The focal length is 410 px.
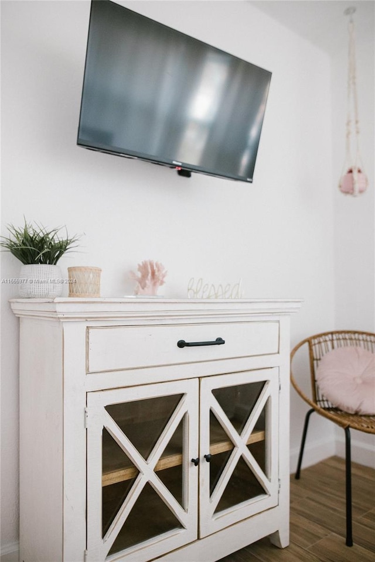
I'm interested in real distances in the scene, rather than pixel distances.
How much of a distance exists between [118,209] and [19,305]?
59 centimetres

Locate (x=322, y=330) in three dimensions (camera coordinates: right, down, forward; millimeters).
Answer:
(831, 305, 2514)

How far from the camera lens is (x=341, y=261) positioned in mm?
2549

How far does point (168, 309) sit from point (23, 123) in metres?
0.88

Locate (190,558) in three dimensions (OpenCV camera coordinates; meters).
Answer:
(0.01, 0.87, 1.29)

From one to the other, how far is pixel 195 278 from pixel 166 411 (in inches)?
31.0

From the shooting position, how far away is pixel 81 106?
1.39 meters

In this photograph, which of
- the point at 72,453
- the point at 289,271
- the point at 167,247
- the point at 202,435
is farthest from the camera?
the point at 289,271

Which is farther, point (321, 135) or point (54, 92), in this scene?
point (321, 135)

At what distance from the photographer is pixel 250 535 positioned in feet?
4.75

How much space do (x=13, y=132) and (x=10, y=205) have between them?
266mm

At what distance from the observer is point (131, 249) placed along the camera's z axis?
172 centimetres

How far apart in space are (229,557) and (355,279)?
1652 millimetres

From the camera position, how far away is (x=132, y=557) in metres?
1.17

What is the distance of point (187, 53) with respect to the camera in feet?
5.27

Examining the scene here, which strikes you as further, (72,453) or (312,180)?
(312,180)

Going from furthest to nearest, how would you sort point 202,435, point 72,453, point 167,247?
point 167,247, point 202,435, point 72,453

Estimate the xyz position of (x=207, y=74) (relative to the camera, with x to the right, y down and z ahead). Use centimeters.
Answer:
(8, -84, 167)

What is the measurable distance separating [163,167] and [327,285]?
1.34m

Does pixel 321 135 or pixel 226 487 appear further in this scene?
pixel 321 135

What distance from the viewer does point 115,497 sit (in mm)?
1147

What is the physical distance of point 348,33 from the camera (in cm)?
239

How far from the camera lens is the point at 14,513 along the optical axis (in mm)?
1391
